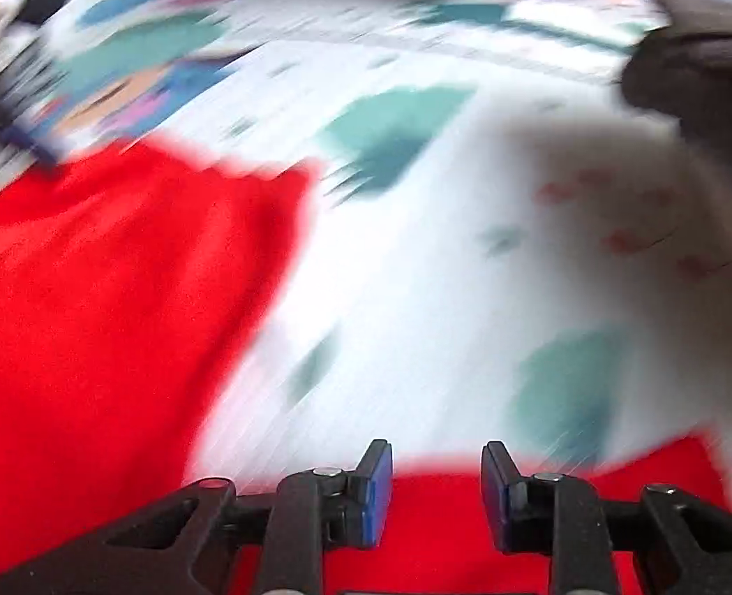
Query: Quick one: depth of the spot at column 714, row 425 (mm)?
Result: Approx. 179 millimetres.
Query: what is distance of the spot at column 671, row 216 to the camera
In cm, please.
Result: Approx. 27.9 centimetres.
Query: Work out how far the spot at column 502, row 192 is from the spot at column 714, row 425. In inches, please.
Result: Approx. 7.1 inches.
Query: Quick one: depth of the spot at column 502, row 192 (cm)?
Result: Approx. 30.0 centimetres.
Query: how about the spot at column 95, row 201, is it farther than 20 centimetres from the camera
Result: Yes.
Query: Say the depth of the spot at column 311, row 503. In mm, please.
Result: Approx. 83 millimetres.
